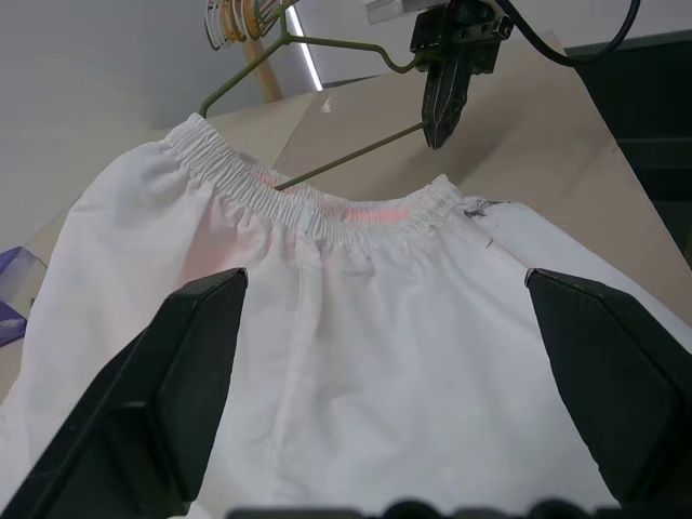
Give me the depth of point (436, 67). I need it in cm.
33.1 centimeters.

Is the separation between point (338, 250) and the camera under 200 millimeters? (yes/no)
No.

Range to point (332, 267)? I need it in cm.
30.0 centimeters.

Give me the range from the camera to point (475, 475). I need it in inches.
7.8 inches.

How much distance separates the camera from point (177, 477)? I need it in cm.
6.7 centimeters.

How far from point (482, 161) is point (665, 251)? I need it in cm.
18.9 centimeters.

